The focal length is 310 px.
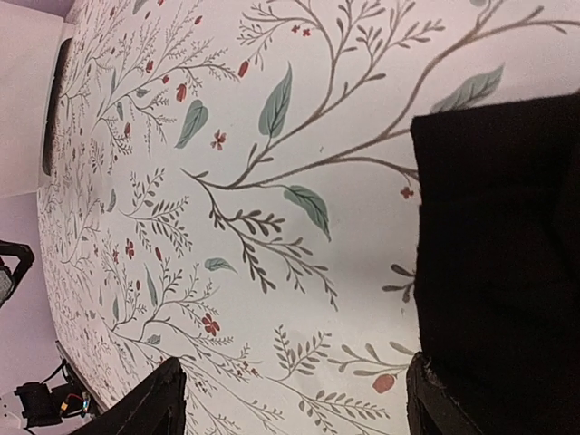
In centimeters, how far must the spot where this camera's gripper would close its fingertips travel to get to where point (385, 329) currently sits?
3.7

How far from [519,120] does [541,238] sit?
0.115 feet

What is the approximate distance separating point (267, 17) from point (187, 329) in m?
0.184

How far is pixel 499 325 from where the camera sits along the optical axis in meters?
0.076

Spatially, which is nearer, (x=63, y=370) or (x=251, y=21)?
(x=251, y=21)

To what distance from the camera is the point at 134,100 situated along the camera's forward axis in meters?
0.204

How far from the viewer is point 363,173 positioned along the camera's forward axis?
10.7cm

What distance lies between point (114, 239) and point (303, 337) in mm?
197

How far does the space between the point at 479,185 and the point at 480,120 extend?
0.020 m

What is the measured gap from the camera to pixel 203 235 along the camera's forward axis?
162 millimetres

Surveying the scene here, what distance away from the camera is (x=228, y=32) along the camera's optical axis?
0.462 feet

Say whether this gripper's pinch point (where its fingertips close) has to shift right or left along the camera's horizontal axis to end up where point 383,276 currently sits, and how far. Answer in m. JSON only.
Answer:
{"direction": "right", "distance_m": 0.031}

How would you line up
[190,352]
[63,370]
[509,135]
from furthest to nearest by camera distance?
[63,370] > [190,352] > [509,135]

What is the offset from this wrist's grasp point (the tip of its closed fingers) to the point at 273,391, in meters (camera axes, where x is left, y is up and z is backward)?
(0.011, -0.038, -0.048)

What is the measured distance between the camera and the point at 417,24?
0.290 ft

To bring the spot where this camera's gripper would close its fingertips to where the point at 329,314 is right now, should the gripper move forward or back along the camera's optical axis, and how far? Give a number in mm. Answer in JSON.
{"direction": "forward", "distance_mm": 26}

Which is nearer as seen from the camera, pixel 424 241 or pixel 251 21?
pixel 424 241

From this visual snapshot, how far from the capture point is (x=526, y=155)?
70 millimetres

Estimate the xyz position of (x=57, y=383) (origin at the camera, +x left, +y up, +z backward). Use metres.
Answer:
(0.635, -0.455, -0.582)

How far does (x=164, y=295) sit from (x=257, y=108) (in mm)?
139

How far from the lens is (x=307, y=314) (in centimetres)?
12.6

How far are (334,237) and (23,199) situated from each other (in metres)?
0.757

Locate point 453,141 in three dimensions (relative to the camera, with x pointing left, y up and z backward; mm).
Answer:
(-50, 23, -84)

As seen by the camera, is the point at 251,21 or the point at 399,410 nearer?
the point at 399,410

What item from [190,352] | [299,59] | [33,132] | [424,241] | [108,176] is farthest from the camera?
[33,132]

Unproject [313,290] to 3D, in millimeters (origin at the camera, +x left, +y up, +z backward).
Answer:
(-9, -30, -123)

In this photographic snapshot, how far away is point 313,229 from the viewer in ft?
0.396
